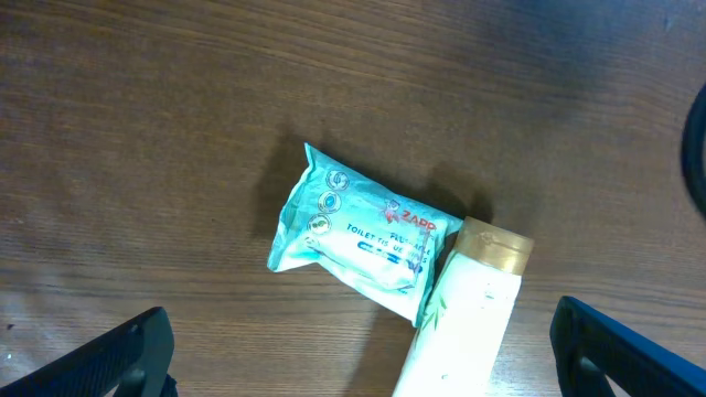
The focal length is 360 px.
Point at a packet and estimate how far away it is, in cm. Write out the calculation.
Pixel: (354, 227)
Opposite edges: (285, 205), (433, 269)
Span in the image = √((433 - 285)² + (269 - 205)²) = 161 px
Physical span ≈ 10.4 cm
Distance from the camera = focal length × physical span / span in the image = 360 × 10.4 / 161 = 23.3 cm
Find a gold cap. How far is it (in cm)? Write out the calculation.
Pixel: (487, 243)
Opposite edges: (459, 234), (528, 259)
Span in the image = √((528 - 459)² + (259 - 234)²) = 73 px
Physical span ≈ 4.6 cm
Distance from the camera = focal length × physical span / span in the image = 360 × 4.6 / 73 = 22.7 cm
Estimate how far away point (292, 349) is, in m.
0.255
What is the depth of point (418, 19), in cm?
24.8
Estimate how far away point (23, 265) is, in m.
0.215
